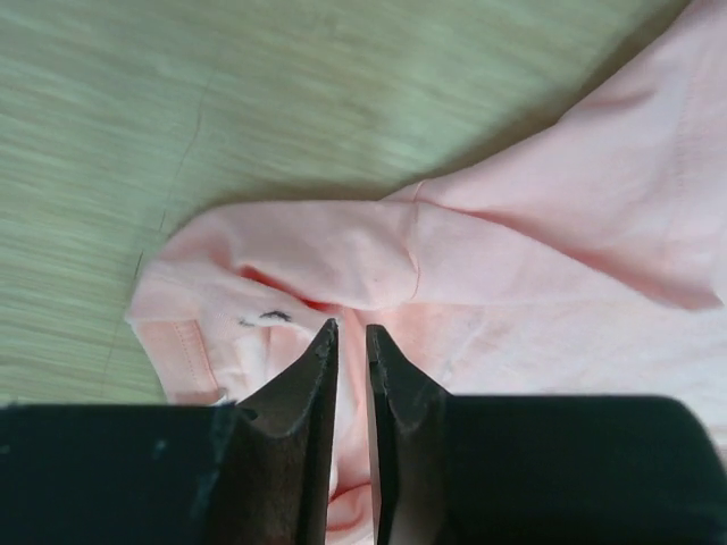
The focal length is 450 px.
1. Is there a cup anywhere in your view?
No, there is no cup in view.
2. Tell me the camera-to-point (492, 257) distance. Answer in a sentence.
From where the picture was taken, point (492, 257) is about 21 cm away.
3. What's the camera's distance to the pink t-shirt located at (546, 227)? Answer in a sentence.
From where the picture was taken, the pink t-shirt located at (546, 227) is about 22 cm away.
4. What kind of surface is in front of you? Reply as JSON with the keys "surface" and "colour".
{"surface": "flat surface with a wood-grain look", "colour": "greenish tan"}
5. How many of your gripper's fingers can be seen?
Two gripper fingers can be seen.
